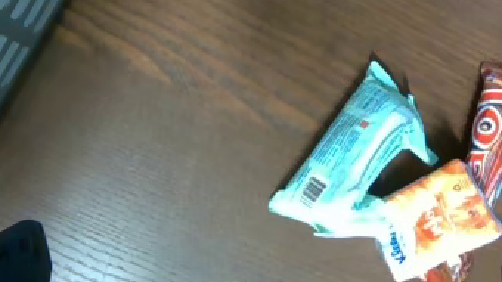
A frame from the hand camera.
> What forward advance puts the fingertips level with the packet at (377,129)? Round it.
Around 8 in
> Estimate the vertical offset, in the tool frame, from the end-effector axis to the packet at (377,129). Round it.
4 in down
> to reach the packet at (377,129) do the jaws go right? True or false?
True
